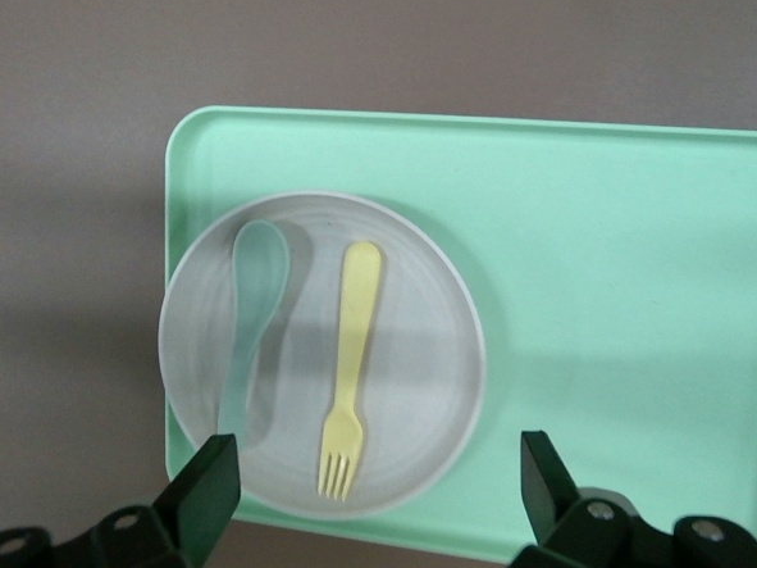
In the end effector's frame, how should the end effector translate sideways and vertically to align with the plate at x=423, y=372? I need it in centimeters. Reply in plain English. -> The in-plane displacement from the gripper axis to the plate at x=423, y=372 amounts to 1.8cm to the right and 2.4cm down.
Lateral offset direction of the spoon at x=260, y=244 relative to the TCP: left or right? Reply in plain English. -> Aligning the TCP with the spoon at x=260, y=244 requires a shift to the left.
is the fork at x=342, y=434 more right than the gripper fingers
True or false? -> false
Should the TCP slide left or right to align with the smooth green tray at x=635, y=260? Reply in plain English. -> The smooth green tray at x=635, y=260 is positioned to the gripper's right.
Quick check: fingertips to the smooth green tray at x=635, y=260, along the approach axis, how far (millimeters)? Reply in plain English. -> The fingertips would draw even with the smooth green tray at x=635, y=260 after a forward move of 122mm.
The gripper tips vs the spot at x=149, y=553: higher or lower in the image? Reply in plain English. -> In the image, the gripper tips appear higher than the spot at x=149, y=553.
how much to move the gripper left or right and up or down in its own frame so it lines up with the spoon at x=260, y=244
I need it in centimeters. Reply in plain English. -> In the tool frame, pointing the fingers straight at the spoon at x=260, y=244 calls for a shift of 7.7cm to the left and 5.5cm up.
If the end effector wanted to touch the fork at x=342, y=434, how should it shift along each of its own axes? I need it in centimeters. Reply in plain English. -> The fingertips will meet the fork at x=342, y=434 after a gripper-frame move of 3.2cm to the left, 6.5cm down and 14.2cm forward.
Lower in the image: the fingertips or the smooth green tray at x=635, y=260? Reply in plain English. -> In the image, the fingertips appear lower than the smooth green tray at x=635, y=260.
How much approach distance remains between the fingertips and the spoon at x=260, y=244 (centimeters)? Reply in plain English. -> The fingertips would draw even with the spoon at x=260, y=244 after a forward move of 13.4cm.
